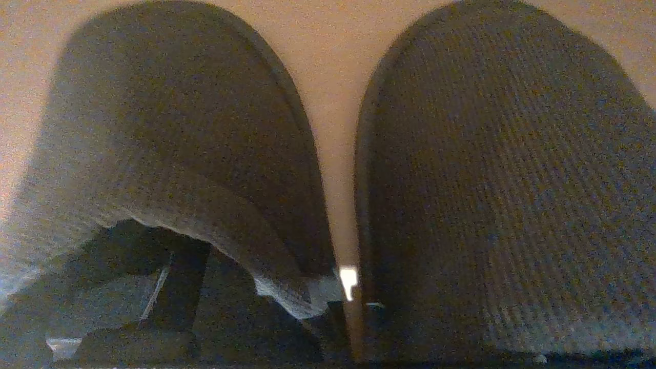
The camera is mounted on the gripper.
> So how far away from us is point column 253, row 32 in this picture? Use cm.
13.2 centimetres
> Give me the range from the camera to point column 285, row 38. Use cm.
13.3 centimetres
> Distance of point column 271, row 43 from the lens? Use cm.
13.3 centimetres
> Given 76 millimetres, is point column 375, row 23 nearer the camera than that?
no
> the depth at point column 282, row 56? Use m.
0.134 metres
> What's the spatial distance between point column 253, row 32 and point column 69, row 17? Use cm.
7.4 centimetres
